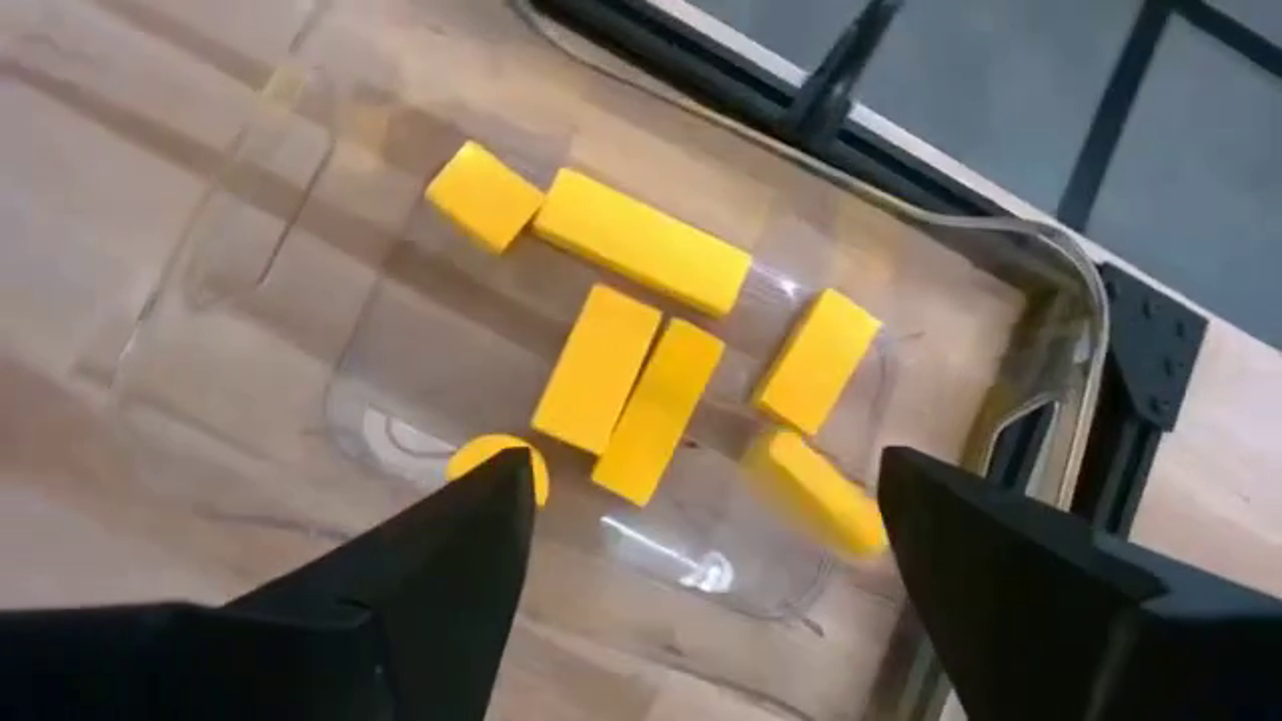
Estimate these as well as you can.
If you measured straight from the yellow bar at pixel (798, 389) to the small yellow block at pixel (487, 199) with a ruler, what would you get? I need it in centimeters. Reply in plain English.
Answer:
The Euclidean distance from the yellow bar at pixel (798, 389) to the small yellow block at pixel (487, 199) measures 15.0 cm.
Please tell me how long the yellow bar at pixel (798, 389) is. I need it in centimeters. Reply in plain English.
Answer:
Lengthwise, the yellow bar at pixel (798, 389) comes in at around 6.2 cm.
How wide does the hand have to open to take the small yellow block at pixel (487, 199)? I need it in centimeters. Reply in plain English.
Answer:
A grasp on the small yellow block at pixel (487, 199) requires a jaw opening of about 3.9 cm.
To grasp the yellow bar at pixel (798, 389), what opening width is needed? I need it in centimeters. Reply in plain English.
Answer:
The span of the yellow bar at pixel (798, 389) from edge to edge is 3.1 cm.
